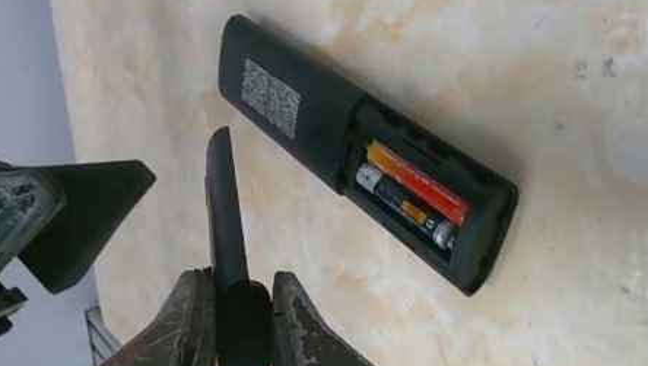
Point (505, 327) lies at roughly 19.5 centimetres from the camera.
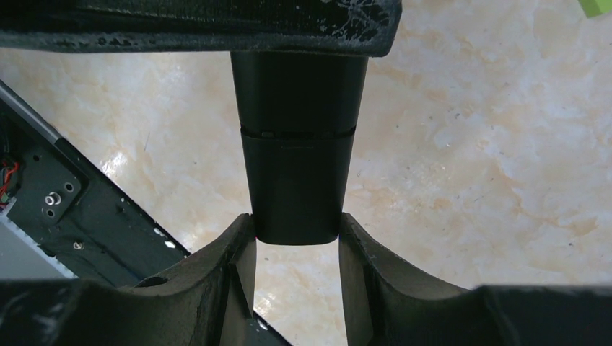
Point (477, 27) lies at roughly 22.0 centimetres from the camera.
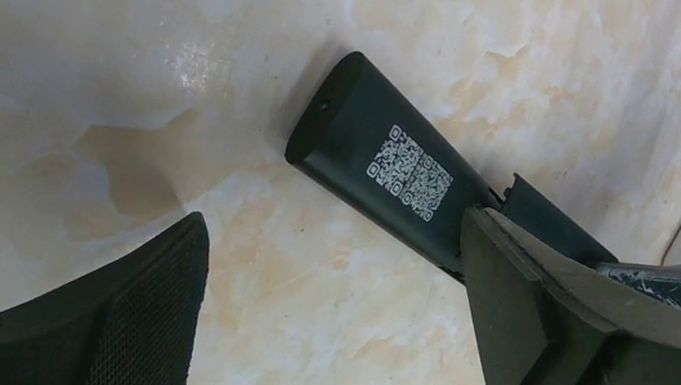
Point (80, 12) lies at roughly 12.4 centimetres from the camera.
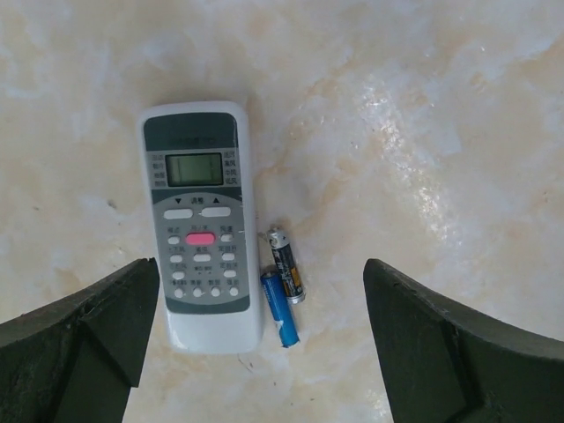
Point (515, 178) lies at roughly 19.6 centimetres from the camera.
